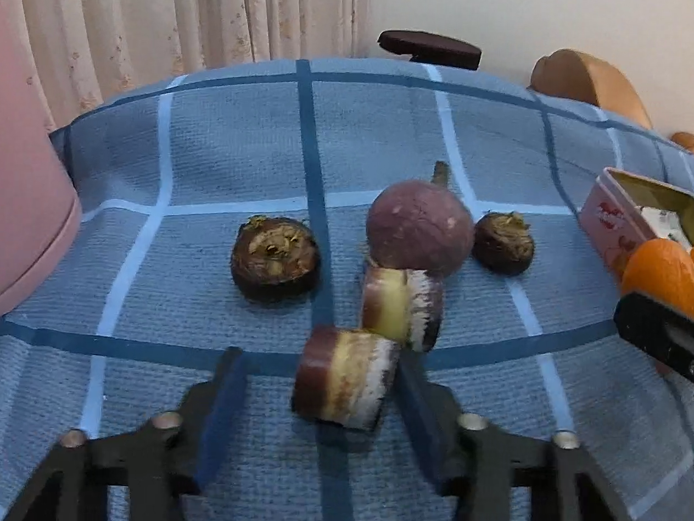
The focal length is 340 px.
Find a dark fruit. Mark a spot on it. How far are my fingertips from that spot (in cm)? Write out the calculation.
Where the fingertips would meet: pixel (315, 356), depth ≈ 13.1 cm
Dark fruit: pixel (274, 258), depth ≈ 14.5 cm
Ahead = object depth − fingertip depth = 14.5 − 13.1 = 1.4 cm
Right of the fingertips ≈ -1.8 cm
Down from the fingertips ≈ -3.9 cm
Distance = √(ahead² + right² + down²) = √(1.4² + (-1.8)² + (-3.9)²) = 4.5 cm
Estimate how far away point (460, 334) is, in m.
0.143
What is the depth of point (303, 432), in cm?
11.6
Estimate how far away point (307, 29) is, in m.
1.420
